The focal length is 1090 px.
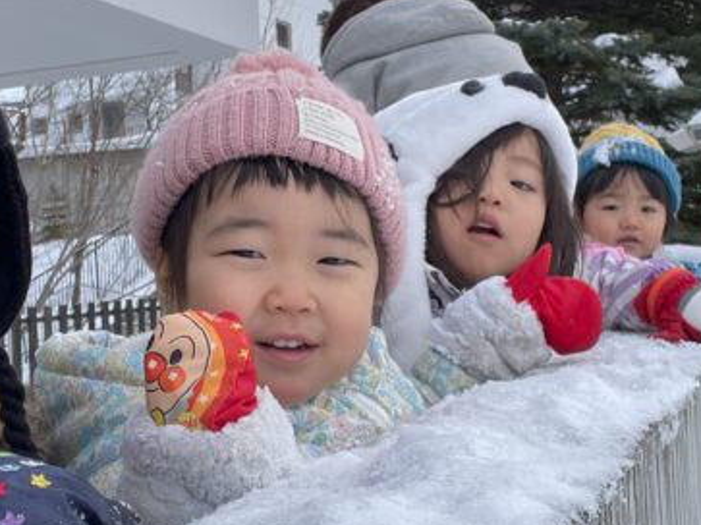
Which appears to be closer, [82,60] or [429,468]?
[429,468]

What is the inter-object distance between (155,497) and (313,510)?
1.50 feet

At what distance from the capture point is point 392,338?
2606mm

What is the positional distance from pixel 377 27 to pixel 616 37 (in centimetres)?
522

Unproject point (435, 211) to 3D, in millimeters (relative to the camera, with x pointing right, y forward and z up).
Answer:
(220, 2823, 133)

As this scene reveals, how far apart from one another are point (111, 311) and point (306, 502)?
9.58 meters

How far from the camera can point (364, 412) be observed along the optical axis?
1886mm

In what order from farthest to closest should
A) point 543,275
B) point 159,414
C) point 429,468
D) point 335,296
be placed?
point 543,275 > point 335,296 > point 159,414 > point 429,468

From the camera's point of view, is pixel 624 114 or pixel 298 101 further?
pixel 624 114

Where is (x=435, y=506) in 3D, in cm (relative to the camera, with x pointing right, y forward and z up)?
(7, 94, -21)

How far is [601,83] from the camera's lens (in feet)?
27.4

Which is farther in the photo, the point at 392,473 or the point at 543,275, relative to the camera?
the point at 543,275

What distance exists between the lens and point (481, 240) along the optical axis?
277cm

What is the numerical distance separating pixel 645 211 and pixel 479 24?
1155 mm

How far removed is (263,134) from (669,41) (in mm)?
7558

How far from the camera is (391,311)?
8.42 feet

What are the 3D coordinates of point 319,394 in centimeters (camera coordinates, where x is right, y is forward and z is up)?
(-5, 188, -23)

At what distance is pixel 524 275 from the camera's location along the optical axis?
246cm

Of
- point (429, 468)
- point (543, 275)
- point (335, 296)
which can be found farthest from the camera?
point (543, 275)

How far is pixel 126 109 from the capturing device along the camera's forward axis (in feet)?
37.1

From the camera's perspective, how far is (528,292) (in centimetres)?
242

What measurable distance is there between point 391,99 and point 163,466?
2.32 meters

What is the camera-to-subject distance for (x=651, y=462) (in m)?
1.44
